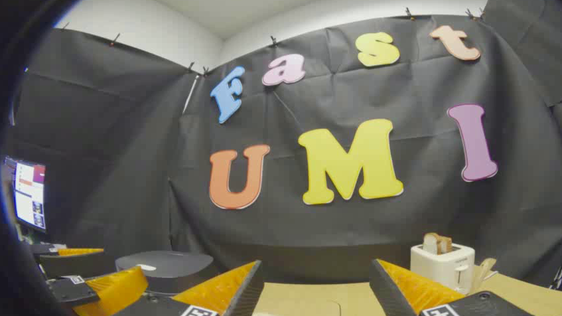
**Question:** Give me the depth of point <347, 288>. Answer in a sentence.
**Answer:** In camera coordinates, point <347, 288> has a depth of 596mm.

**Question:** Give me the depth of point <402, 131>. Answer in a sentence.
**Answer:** In camera coordinates, point <402, 131> has a depth of 668mm.

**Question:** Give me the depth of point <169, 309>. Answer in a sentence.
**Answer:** In camera coordinates, point <169, 309> has a depth of 63mm.

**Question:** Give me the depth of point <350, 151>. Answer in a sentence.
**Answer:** In camera coordinates, point <350, 151> has a depth of 732mm.

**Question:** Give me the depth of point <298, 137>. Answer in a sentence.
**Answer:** In camera coordinates, point <298, 137> has a depth of 855mm.

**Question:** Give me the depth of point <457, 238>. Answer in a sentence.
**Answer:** In camera coordinates, point <457, 238> has a depth of 491mm.

